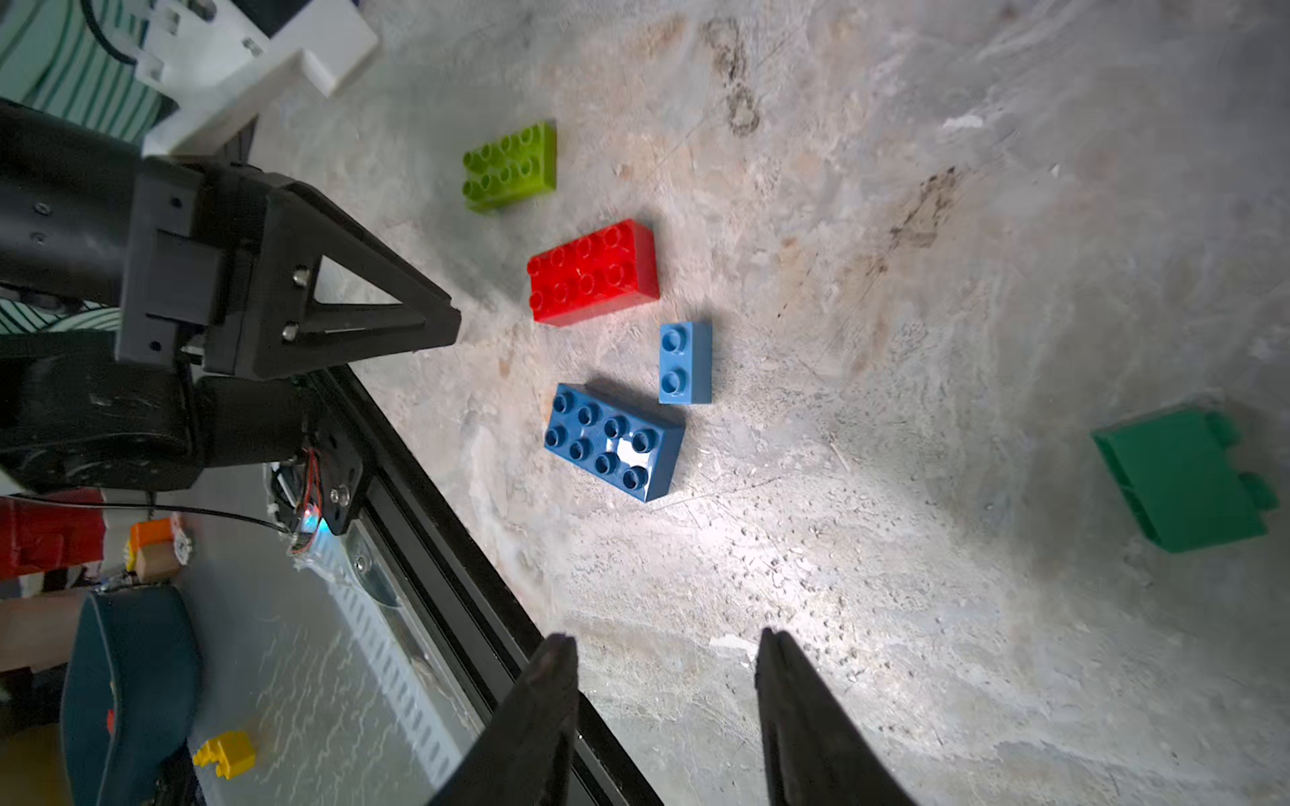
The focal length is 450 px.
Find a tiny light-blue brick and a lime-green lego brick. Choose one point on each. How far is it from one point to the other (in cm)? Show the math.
Tiny light-blue brick: pixel (687, 337), depth ≈ 18.3 cm
Lime-green lego brick: pixel (508, 166), depth ≈ 24.3 cm
Difference across the image ≈ 13.1 cm
Depth difference = 24.3 − 18.3 = 6.0 cm
Total distance = √(difference across the image² + depth difference²) = √(13.1² + 6.0²) = 14.4 cm
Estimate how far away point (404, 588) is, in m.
0.313
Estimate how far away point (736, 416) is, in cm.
18.8
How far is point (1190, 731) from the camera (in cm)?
12.5
